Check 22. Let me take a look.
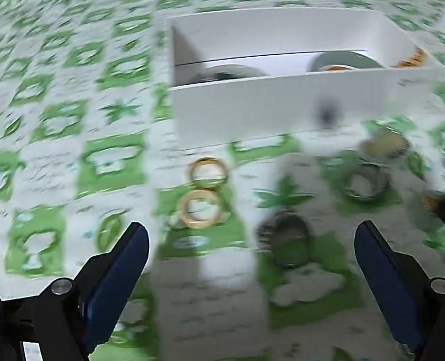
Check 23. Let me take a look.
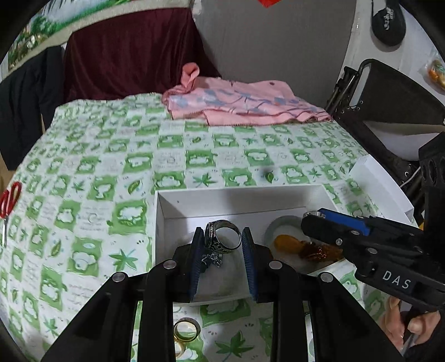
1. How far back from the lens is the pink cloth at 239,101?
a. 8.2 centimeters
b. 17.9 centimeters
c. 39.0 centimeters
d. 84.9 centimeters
c
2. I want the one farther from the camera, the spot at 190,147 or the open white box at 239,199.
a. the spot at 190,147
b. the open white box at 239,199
a
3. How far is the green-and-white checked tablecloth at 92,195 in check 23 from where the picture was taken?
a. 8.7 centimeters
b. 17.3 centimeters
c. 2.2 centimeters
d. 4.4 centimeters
b
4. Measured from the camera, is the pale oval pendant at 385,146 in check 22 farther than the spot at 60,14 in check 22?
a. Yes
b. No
b
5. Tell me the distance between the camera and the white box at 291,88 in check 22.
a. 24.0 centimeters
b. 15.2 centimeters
b
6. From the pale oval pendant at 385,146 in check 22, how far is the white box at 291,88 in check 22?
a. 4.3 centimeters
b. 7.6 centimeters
b
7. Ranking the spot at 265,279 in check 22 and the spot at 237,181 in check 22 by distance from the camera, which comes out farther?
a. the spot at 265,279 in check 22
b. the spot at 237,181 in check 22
b
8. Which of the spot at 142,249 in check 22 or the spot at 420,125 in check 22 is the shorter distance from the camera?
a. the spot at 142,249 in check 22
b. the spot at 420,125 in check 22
a
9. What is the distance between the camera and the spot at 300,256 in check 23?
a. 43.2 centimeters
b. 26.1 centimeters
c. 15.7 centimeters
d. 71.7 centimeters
c
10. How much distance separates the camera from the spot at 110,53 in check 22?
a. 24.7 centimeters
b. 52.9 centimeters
a
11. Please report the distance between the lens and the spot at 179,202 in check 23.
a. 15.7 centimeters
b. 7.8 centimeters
a
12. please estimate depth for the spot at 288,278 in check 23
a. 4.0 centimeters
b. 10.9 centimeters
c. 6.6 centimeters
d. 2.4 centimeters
c
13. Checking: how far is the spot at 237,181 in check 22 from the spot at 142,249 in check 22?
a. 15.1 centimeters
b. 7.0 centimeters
b
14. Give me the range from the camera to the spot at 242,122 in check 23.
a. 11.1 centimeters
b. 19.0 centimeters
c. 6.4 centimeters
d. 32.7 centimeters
d
